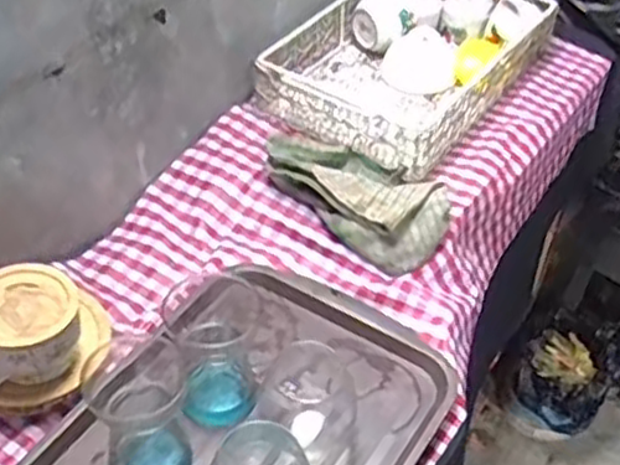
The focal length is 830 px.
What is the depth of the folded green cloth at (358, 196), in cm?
100.0
